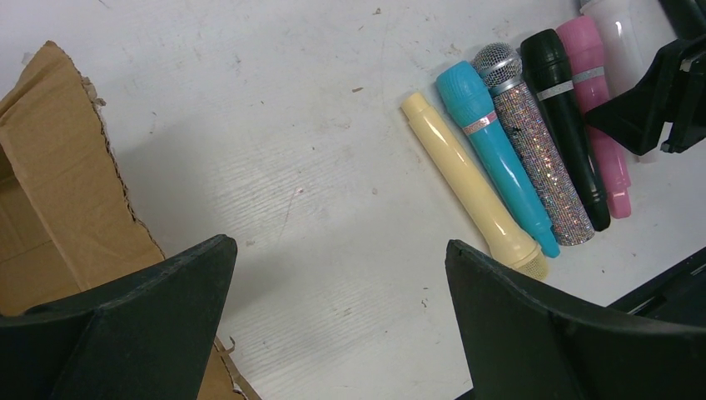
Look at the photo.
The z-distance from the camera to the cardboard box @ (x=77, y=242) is 192 mm.
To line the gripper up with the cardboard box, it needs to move 143 mm left.
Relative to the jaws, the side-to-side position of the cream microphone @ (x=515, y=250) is 170 mm right.
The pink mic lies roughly 419 mm from the fingertips.
